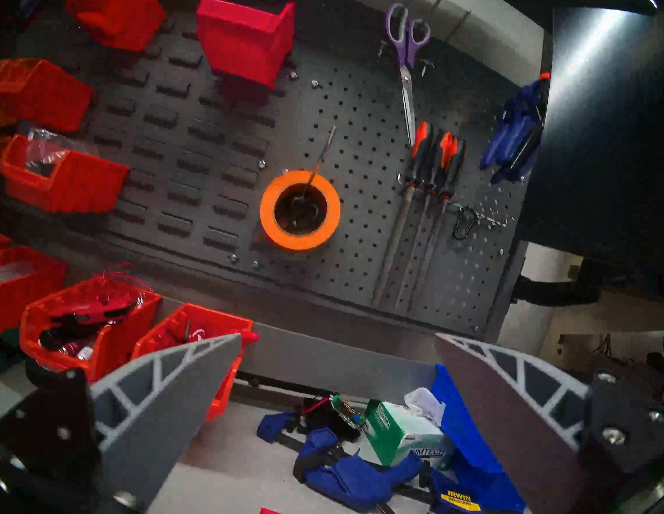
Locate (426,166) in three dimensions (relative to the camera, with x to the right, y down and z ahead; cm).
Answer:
(15.2, -14.6, 44.3)

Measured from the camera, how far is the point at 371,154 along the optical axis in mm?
453

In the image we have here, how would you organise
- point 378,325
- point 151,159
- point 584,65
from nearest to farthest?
point 584,65
point 151,159
point 378,325

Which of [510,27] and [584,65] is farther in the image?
[510,27]

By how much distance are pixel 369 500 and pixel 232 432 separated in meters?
0.206

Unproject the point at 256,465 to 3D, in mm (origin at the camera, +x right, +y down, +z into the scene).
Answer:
(-97, 265, 323)

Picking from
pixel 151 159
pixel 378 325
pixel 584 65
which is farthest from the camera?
pixel 378 325

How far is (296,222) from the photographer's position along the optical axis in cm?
40.9

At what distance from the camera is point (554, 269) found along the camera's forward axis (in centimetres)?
64.5

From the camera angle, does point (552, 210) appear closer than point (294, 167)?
Yes

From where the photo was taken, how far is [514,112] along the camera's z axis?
404mm

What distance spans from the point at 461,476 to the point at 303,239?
1.401 ft

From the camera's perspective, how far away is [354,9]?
426 millimetres

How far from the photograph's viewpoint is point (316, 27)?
41.8cm

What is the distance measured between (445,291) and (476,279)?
0.227 feet

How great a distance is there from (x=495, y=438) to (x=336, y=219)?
1.171ft

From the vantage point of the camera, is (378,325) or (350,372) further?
(378,325)

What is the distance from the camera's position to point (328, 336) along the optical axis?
1.598ft

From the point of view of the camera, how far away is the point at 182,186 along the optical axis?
1.350 ft

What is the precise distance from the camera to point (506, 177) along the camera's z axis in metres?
0.430

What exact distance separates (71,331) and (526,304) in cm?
89.3

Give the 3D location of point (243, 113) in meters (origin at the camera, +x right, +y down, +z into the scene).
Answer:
(-0.136, -0.219, 0.415)

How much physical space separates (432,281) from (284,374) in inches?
11.62
